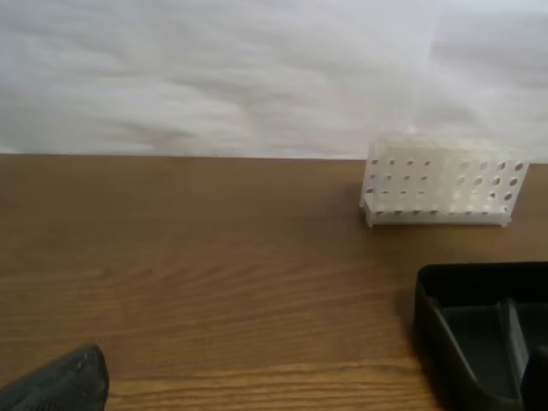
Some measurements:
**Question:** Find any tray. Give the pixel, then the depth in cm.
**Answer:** 466,372, 26.2cm

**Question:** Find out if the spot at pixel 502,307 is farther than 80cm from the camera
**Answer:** No.

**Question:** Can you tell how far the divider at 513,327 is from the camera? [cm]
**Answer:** The camera is 34.0cm from the divider at 513,327.

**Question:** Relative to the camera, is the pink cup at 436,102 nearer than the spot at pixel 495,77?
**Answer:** I can't tell, because I don't see any pink cup.

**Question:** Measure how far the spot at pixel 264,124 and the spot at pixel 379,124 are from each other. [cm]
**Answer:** It's about 17.1cm.

